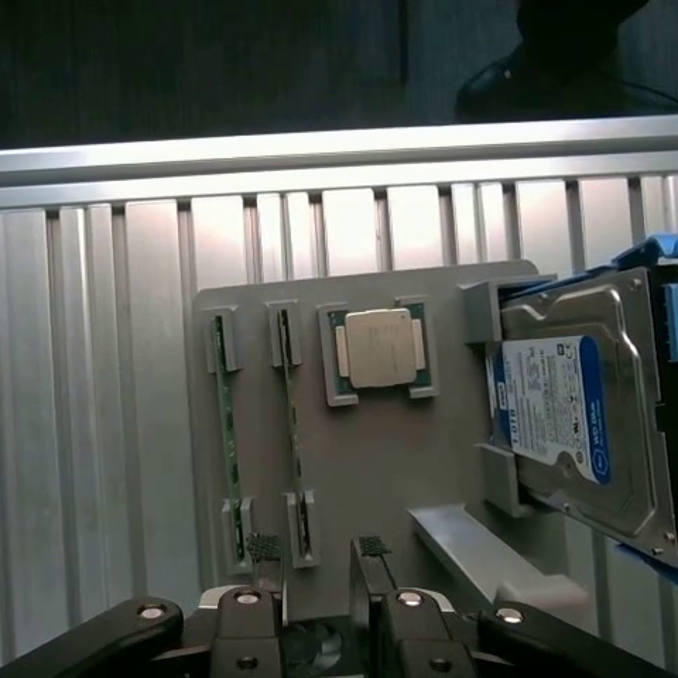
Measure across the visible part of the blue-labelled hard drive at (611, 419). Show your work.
Physical size ≈ 10.5 cm
Edge pixels: (605, 265), (617, 540)
Size in pixels = √((617 − 605)² + (540 − 265)²) = 275 px
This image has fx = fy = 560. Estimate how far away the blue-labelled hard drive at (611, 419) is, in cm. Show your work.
Distance from the camera = focal length × physical size / size in pixels = 560 × 10.5 / 275 = 21.4 cm
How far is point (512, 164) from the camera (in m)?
0.34
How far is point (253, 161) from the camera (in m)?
0.34
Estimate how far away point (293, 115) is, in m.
1.20
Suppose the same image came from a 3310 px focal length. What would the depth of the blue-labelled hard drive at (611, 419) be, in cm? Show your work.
Distance from the camera = focal length × physical size / size in pixels = 3310 × 10.5 / 275 = 126.4 cm
